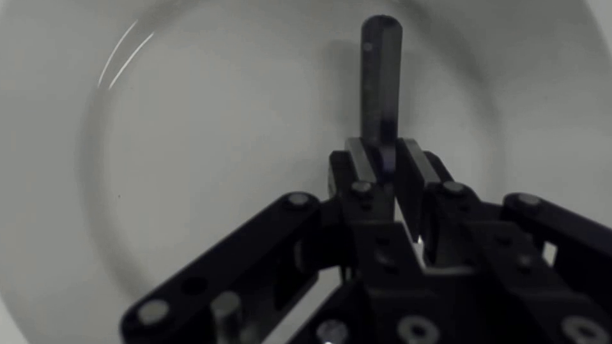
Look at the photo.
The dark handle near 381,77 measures 1.4cm across.
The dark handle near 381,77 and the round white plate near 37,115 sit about 14.1cm from each other.
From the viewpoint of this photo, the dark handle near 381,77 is 16.6cm away.
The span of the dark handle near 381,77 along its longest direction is 5.3cm.
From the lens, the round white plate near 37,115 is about 18.1cm away.
